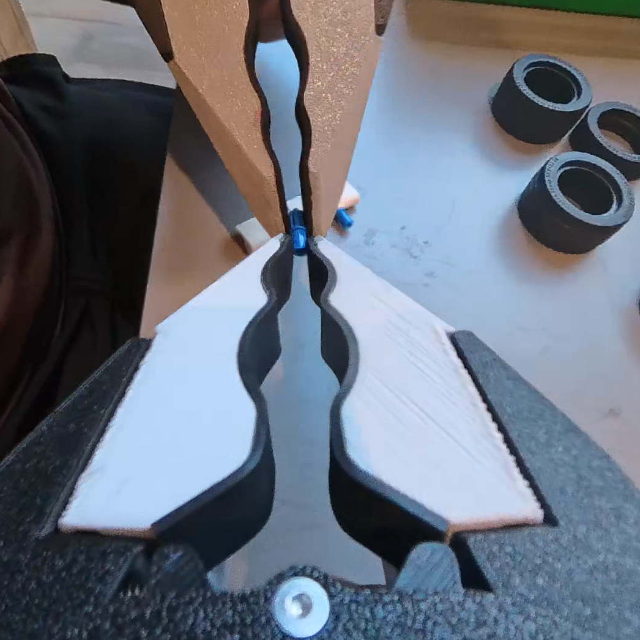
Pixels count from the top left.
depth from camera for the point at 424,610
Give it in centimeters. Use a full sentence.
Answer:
In camera coordinates, the point at 424,610 has a depth of 5.4 centimeters.
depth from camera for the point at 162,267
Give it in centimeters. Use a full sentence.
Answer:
In camera coordinates, the point at 162,267 has a depth of 19.6 centimeters.
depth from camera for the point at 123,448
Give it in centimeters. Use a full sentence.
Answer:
In camera coordinates, the point at 123,448 has a depth of 7.4 centimeters.
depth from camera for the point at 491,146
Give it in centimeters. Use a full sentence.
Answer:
In camera coordinates, the point at 491,146 has a depth of 25.2 centimeters.
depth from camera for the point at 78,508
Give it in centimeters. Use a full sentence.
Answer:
In camera coordinates, the point at 78,508 has a depth of 6.6 centimeters.
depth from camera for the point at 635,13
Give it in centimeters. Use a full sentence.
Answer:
In camera coordinates, the point at 635,13 has a depth of 31.4 centimeters.
